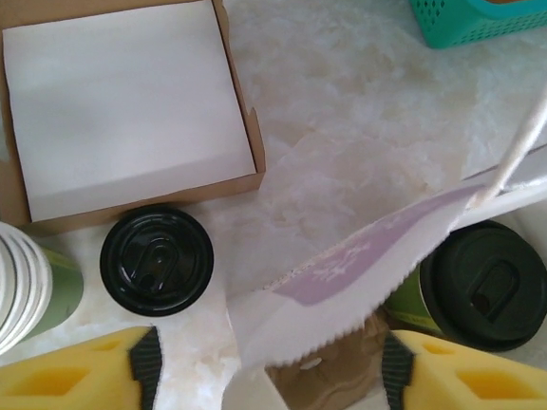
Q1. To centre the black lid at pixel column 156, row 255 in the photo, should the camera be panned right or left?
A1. left

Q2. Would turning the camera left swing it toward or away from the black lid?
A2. toward

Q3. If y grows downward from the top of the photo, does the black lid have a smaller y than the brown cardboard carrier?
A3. no

